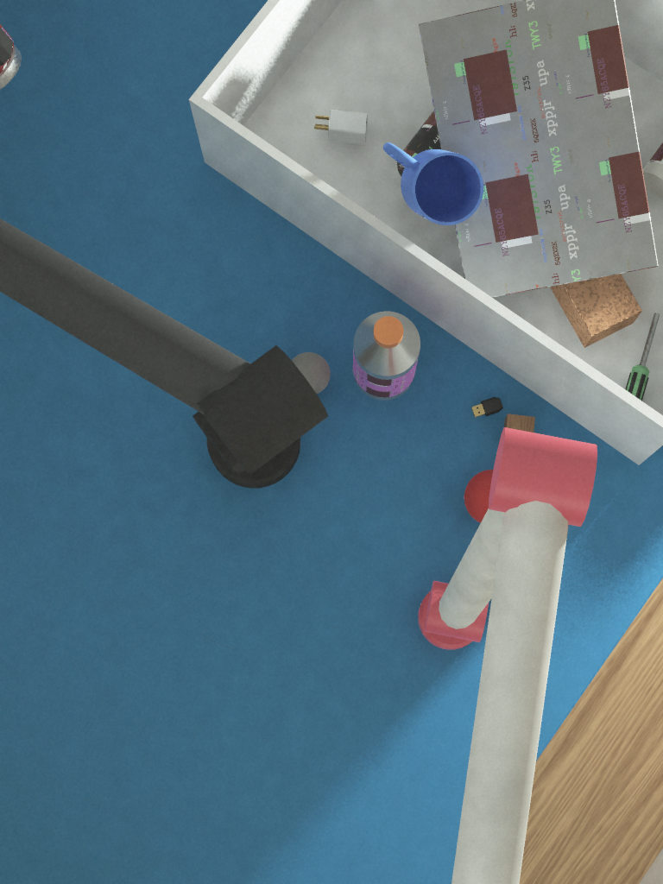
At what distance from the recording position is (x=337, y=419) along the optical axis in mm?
1573

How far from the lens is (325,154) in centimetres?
162.9

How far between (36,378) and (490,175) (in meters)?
0.547

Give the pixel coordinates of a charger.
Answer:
(345, 126)

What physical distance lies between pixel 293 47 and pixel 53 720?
796mm

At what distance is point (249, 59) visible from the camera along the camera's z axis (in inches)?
59.68

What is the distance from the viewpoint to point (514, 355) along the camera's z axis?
1.503m

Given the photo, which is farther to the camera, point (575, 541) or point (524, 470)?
point (575, 541)

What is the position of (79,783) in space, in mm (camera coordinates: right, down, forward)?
(-266, 361, 1501)

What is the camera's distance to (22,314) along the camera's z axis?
5.245 ft

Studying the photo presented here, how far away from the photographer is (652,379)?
1.575 meters

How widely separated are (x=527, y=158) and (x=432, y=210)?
4.42 inches

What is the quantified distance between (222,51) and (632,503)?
703 millimetres

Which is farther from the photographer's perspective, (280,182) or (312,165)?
(312,165)

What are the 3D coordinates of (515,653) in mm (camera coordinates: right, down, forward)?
(110, 126, 849)

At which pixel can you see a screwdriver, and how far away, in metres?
(640, 370), 1.557 metres

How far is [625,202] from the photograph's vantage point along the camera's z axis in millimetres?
1466

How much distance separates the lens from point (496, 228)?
1.492 meters
